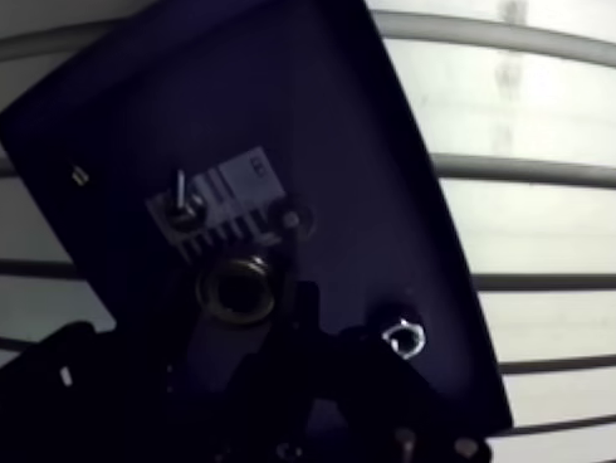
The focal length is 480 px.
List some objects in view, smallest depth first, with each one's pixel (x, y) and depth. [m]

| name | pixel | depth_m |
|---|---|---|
| metal bolt | [189, 209] | 0.168 |
| small brass part | [235, 291] | 0.178 |

